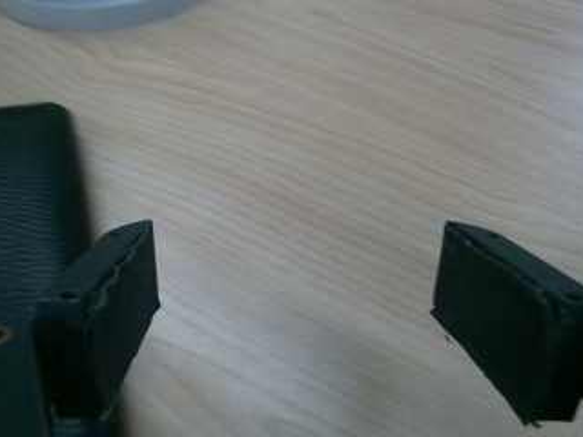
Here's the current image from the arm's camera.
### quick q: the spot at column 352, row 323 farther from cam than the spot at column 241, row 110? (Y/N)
N.

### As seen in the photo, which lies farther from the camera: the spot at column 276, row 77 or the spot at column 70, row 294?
The spot at column 276, row 77.

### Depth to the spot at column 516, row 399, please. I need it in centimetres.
About 7.5 centimeters.

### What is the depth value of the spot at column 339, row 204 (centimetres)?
About 17.3 centimeters.

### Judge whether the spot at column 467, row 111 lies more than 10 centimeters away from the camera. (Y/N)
Y.

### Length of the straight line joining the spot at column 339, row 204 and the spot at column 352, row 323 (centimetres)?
About 5.2 centimeters.

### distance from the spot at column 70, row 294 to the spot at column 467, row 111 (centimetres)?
About 21.0 centimeters.

